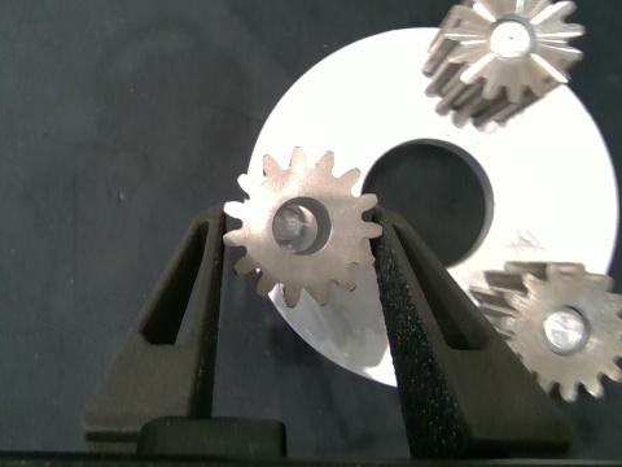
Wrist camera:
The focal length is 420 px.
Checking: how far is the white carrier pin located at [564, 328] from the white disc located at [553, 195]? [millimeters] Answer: 55 mm.
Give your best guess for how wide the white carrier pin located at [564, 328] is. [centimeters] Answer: 1.3 cm.
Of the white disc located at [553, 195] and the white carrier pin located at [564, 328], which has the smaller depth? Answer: The white carrier pin.
